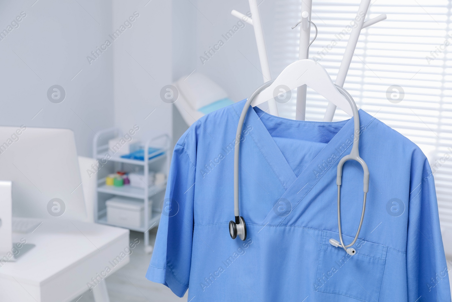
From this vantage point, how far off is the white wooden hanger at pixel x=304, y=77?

Roughly 100.1 centimetres.

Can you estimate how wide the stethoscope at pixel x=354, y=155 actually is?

Roughly 25.0 centimetres.

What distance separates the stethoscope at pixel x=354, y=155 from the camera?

Roughly 96.5 centimetres.

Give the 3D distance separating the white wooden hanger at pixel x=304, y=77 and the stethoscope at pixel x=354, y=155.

Roughly 16.9 centimetres.

